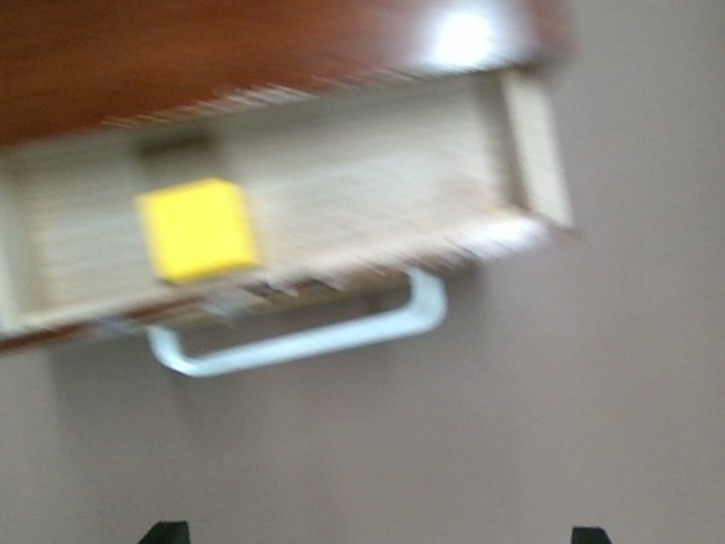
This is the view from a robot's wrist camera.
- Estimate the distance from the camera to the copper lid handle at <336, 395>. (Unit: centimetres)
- Not in the image.
- Which is more close to camera, the block or the surface at <241, 340>?
- The block.
- The surface at <426, 387> from the U-shaped handle at <308, 342>, distance in centimetres?
- Approx. 17.1 centimetres.
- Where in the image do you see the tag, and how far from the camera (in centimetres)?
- Not in view.
